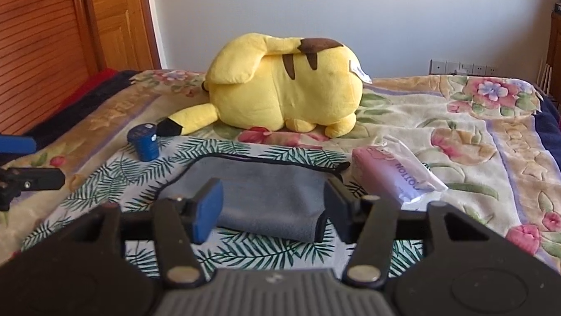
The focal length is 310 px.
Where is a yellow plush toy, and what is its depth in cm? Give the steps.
Location: (270, 82)
Endpoints: (263, 127), (264, 35)
Size in pixels = √((264 − 263)² + (127 − 35)²) = 92 px
Real size ≈ 22.1 cm
Depth = focal length × real size / size in pixels = 310 × 22.1 / 92 = 74.5 cm
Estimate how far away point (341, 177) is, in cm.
52.5
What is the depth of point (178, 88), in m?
1.01
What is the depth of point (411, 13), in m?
1.45
